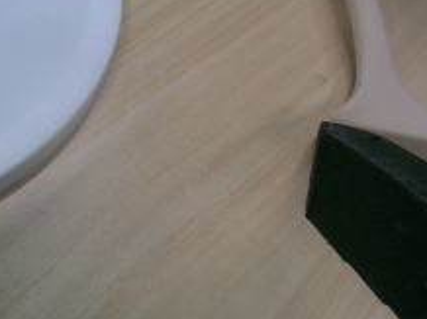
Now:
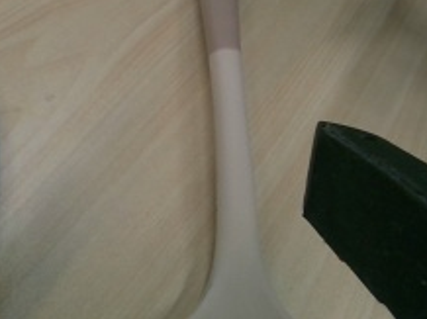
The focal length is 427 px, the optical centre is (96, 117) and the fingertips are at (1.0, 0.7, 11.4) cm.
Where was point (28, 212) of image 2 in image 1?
[142, 59]
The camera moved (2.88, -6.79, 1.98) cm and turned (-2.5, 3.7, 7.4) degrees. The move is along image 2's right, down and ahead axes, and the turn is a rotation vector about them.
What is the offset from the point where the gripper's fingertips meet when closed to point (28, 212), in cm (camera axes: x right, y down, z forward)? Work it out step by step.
Same point in image 1: (142, 59)
Lens distortion: small
Without the rotation = (142, 59) rotated by (2.5, -3.7, -7.4) degrees = (105, 37)
Disparity in y = 37 - 212 = -175 px
Pixels from centre = 37 - 117 = -80 px
Depth = (focal length · move down - pixels from centre · move ahead) / disparity = (427 · (-6.79) - (-80) · 1.98) / (-175) = (-2899.33 - (-158.4)) / (-175) = -2740.93 / (-175) = 15.7 cm
Right of the camera = (x - centre x) · depth / focal length = (28 - 96) · 15.7 / 427 = -2.5 cm
Down from the camera = (y - centre y) · depth / focal length = (212 - 117) · 15.7 / 427 = 3.5 cm
From the fingertips = (right, down, depth) - fingertips = (-2.5, 3.5, 15.7) - (1.0, 0.7, 11.4) = (-3.5, 2.8, 4.3) cm
If I closed now, would that point be between the fingertips? no
